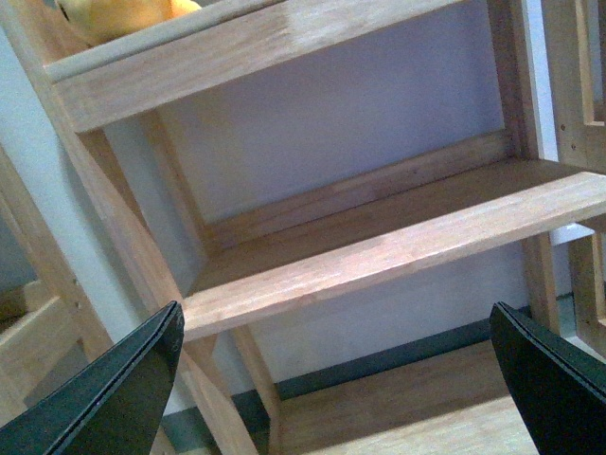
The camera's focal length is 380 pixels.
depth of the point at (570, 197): 48 centimetres
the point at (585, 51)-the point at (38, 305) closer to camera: the point at (585, 51)
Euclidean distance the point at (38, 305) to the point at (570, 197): 85 centimetres
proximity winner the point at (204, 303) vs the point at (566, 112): the point at (204, 303)
